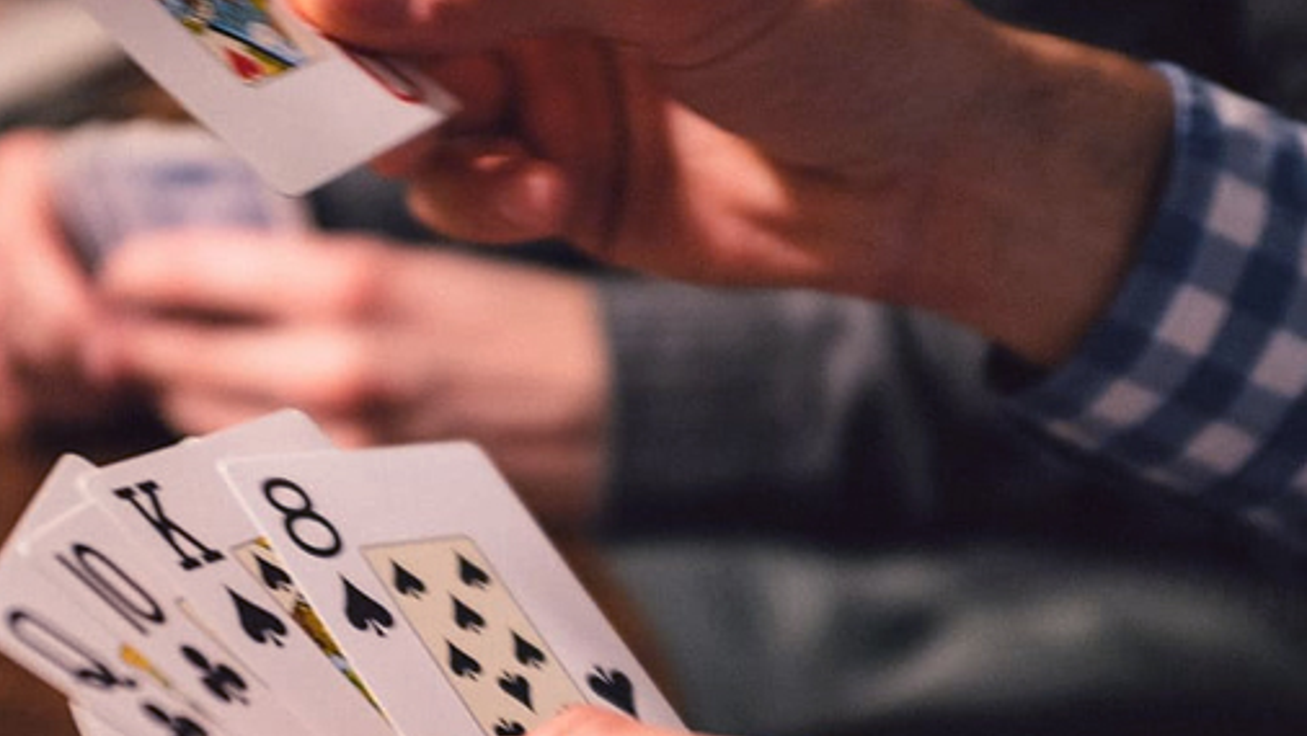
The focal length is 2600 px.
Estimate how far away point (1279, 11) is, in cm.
67.4
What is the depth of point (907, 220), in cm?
56.2
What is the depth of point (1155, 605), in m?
0.668
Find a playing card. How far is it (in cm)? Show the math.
Pixel: (440, 592)
Opposite edges: (244, 458), (678, 726)
Apparent span = sqrt((678 - 244)**2 + (726 - 458)**2) = 510 px
Physical span ~ 8.8 cm
Distance = focal length * physical span / apparent span = 2600 * 8.8 / 510 = 44.9 cm
